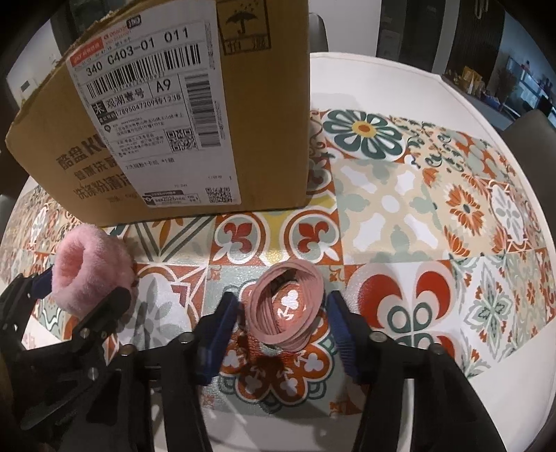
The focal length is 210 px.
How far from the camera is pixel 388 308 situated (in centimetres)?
11.9

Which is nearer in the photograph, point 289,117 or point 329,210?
point 289,117

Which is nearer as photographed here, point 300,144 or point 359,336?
point 359,336

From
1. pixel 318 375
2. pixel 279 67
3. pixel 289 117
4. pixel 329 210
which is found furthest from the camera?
pixel 329 210

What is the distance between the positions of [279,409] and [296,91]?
0.531 ft

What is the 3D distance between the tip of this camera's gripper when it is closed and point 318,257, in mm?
35

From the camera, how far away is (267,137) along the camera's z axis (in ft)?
0.305

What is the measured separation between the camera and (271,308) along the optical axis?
0.123m

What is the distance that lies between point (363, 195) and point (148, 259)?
0.577 ft

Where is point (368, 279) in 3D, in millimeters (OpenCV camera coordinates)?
(56, 25, 128)

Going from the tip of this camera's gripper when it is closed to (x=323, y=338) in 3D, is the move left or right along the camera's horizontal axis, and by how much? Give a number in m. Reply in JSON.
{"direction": "right", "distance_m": 0.024}

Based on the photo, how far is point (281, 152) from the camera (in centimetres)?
10.2

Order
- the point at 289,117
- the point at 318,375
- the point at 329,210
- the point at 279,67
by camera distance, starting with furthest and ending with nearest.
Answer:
the point at 329,210, the point at 318,375, the point at 289,117, the point at 279,67

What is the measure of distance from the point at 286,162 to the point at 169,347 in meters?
0.104

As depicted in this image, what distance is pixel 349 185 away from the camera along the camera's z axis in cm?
16.1

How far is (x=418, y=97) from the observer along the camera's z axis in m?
0.239

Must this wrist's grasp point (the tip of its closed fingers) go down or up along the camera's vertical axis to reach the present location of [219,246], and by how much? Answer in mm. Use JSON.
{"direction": "up", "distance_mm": 32}

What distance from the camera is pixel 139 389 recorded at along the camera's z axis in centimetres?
4.6

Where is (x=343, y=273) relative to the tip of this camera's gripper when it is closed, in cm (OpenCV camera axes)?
(3.8, -1.5, 0.2)

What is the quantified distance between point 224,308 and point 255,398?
6.2cm

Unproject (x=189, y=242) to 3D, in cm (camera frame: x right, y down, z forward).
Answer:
(-6.8, 0.3, 14.9)

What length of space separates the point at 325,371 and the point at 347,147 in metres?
0.182

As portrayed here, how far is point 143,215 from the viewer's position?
148 millimetres

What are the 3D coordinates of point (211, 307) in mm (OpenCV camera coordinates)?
(-45, 43, 127)

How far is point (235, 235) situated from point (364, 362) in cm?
11.4

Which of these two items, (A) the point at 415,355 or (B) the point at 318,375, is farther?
(B) the point at 318,375

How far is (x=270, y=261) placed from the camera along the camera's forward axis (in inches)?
5.44
